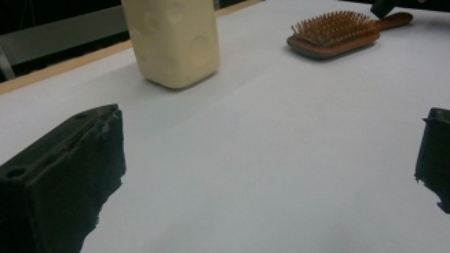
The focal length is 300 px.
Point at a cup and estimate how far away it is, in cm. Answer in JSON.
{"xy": [168, 3], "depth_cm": 29.1}
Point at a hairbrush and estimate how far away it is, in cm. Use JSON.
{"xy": [337, 32], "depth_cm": 40.8}
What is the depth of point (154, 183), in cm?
22.4
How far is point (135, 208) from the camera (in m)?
0.206
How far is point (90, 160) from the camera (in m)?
0.073
